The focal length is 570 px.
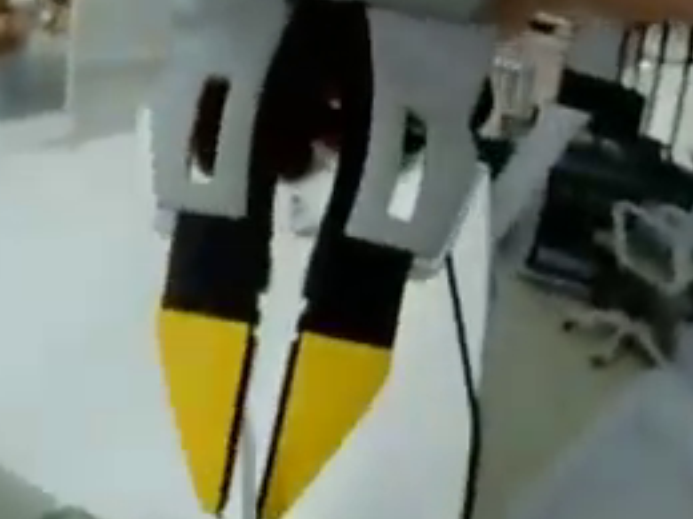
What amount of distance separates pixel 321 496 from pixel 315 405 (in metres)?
0.249

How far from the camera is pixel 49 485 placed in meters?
0.284

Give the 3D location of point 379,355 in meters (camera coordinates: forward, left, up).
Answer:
(0.121, -0.007, -0.020)

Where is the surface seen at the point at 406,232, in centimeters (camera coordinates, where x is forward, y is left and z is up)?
(12.5, -1.3, 0.6)

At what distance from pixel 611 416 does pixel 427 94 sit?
230 mm

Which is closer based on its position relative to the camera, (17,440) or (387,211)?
(387,211)

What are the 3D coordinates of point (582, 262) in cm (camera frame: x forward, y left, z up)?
(311.6, -138.9, 0.5)

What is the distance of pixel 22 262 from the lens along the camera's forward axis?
1.786ft

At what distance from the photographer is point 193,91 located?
0.125 metres

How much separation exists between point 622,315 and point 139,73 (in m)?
2.722

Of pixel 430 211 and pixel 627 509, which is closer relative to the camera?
pixel 430 211

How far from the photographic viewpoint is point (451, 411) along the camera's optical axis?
45.9 cm

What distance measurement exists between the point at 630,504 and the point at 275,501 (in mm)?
207

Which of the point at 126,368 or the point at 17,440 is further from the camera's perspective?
the point at 126,368

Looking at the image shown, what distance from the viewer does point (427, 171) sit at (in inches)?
5.01

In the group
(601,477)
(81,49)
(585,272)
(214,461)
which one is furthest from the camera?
(585,272)

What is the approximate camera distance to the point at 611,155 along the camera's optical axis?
2.826 m

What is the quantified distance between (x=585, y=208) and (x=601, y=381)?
3.391 feet

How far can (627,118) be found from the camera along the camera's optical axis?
124.75 inches

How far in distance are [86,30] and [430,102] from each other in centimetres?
114.0

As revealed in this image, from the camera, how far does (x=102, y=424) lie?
34.8 centimetres

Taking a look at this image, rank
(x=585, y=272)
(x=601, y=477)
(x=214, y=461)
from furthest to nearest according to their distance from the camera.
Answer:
(x=585, y=272) → (x=601, y=477) → (x=214, y=461)

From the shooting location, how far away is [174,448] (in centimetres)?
34.5
